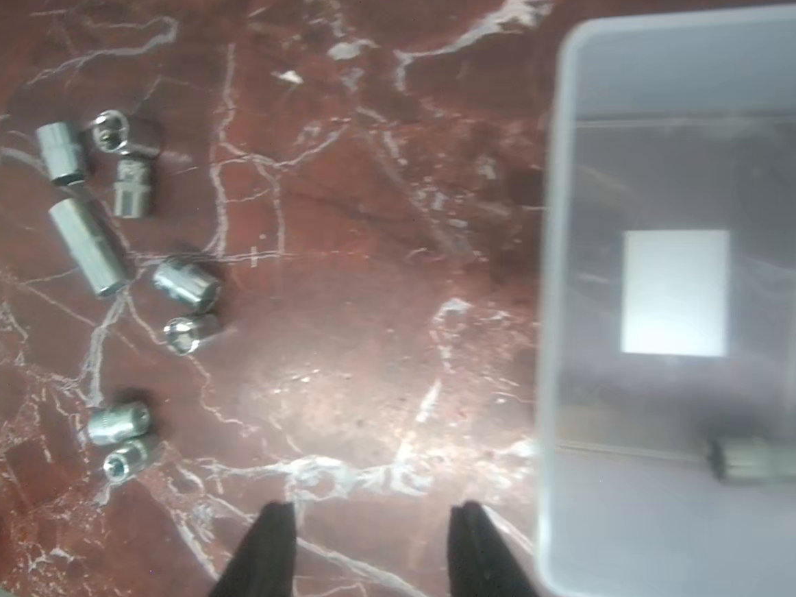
wrist-cam end effector alignment to the translucent storage box near (792, 223): 15.5 centimeters to the right and 2.3 centimeters up
fingertip distance (the shiny steel socket near (94, 255)): 19.6 centimeters
